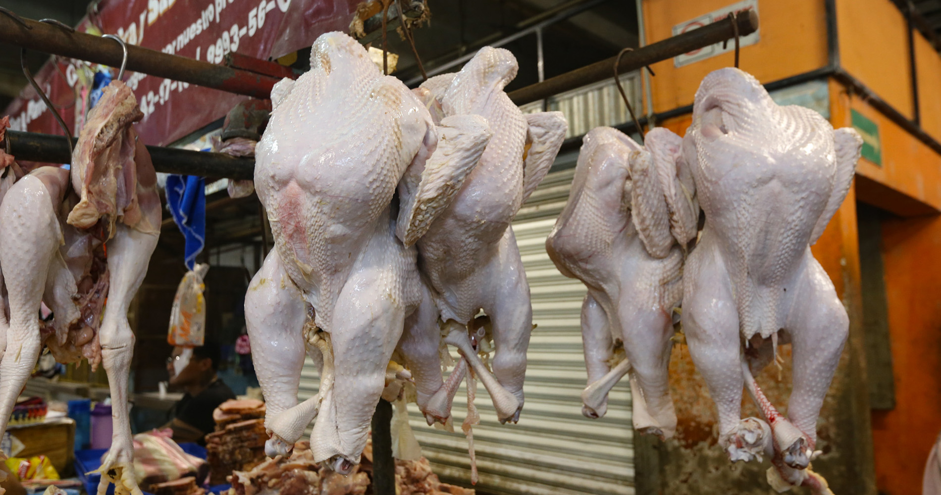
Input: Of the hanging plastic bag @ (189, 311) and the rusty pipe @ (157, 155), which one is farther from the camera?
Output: the hanging plastic bag
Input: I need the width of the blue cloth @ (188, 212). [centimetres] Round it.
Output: around 6 centimetres
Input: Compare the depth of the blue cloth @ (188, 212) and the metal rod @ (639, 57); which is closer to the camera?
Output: the metal rod
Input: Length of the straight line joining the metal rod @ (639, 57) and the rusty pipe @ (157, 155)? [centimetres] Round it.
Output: around 57 centimetres
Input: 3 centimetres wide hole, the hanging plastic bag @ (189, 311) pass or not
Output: no
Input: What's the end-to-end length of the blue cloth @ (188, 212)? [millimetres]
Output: around 148 millimetres
